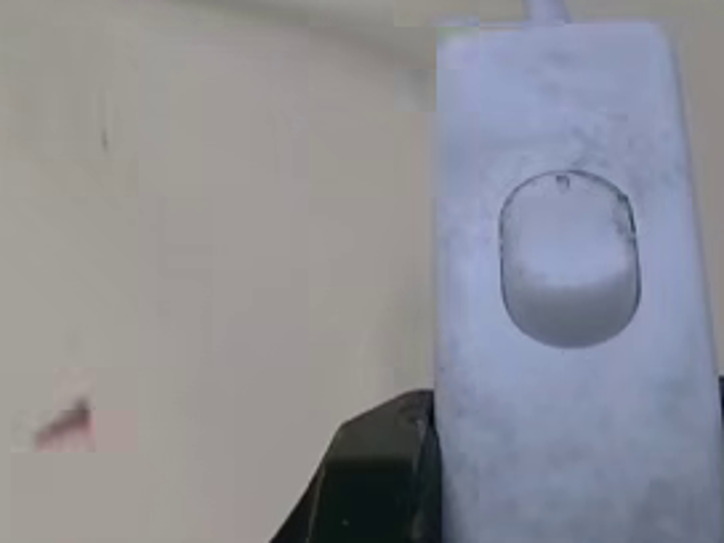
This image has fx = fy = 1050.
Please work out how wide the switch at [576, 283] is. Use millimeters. That'd be about 11mm.
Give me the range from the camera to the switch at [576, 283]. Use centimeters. That's 8.6cm.
